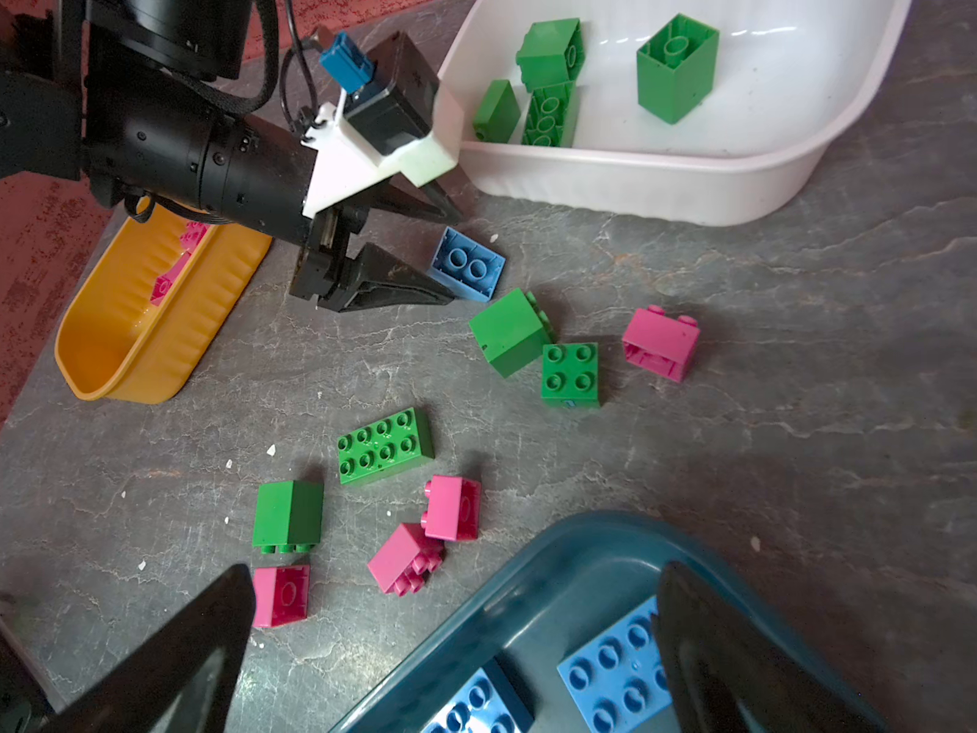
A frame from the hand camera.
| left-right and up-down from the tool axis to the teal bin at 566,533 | Right: 5.1 centimetres, then down: 4.9 centimetres. |
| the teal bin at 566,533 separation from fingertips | 9.1 centimetres. |
